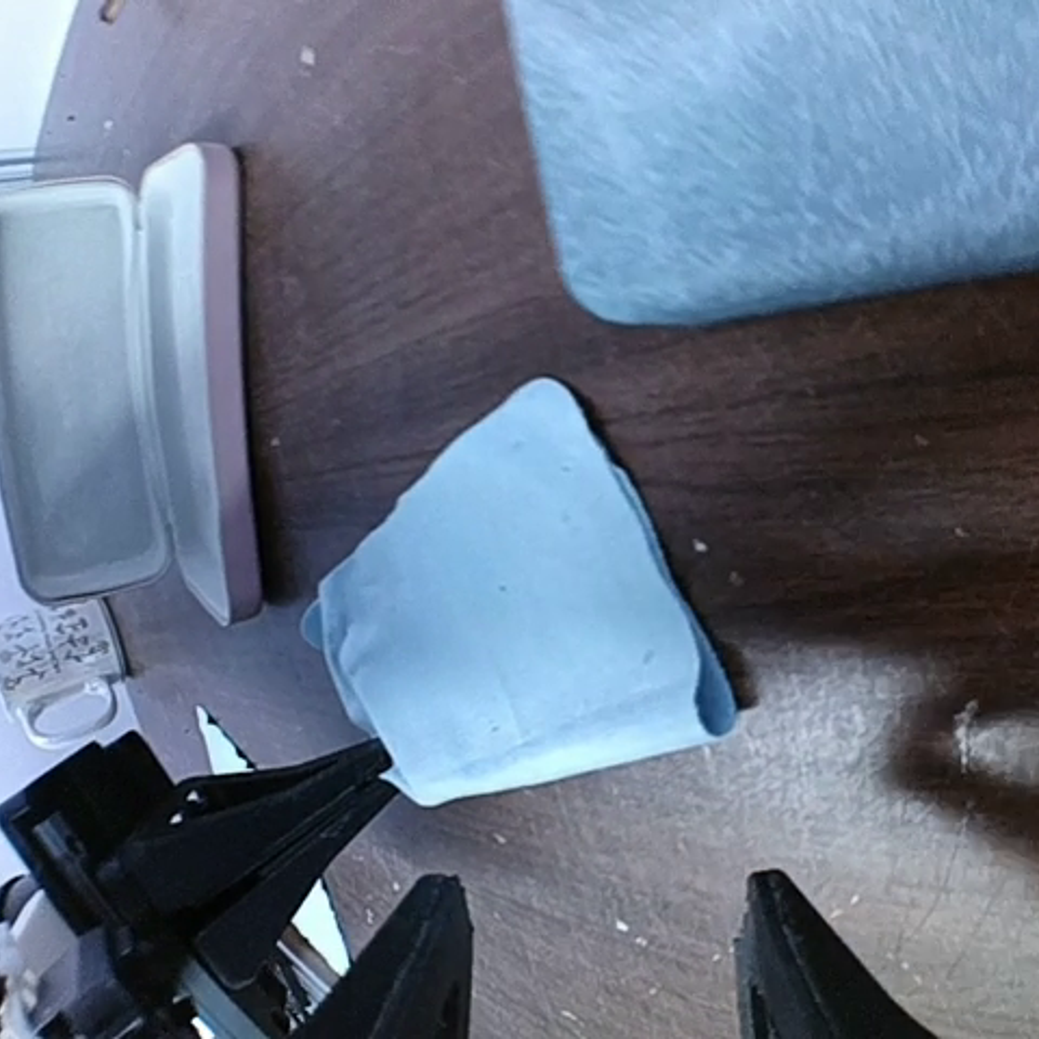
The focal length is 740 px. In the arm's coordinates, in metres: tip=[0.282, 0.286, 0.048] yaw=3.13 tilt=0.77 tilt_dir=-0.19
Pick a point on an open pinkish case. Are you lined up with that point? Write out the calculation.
Open pinkish case: pixel (107, 369)
Spot straight below the gripper: (752, 785)
Error right in the image ≈ -0.255 m
Error up in the image ≈ 0.069 m
Image right, in the arm's axes = (cos(yaw), sin(yaw)) = (cos(3.13), sin(3.13)) = (-1.000, 0.012)
Image up, in the arm's axes = (-sin(yaw), cos(yaw)) = (-0.012, -1.000)
Move = error right × image right + error up × image up = -0.255 × (-1.000, 0.012) + 0.069 × (-0.012, -1.000) = (0.254, -0.072) m
Target = tip + move = (0.282, 0.286) + (0.254, -0.072) = (0.536, 0.214) m
Length of the move = √(0.254² + (-0.072)²) = 0.264 m
Lined up (within 0.02 m)? 0.264 ≥ 0.02, so no
